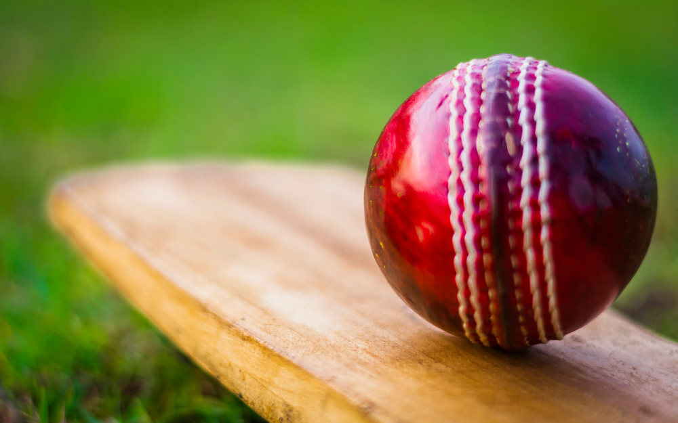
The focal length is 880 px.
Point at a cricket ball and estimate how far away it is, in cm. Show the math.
Position in the image: (509, 202)
Endpoints: (365, 208), (655, 194)
Apparent size = √((655 - 365)² + (208 - 194)²) = 290 px
Real size ≈ 7.2 cm
Distance from the camera = focal length · real size / apparent size = 880 · 7.2 / 290 = 21.8 cm
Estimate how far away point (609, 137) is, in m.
0.22
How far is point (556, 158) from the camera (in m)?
0.21
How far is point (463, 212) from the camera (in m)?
0.21
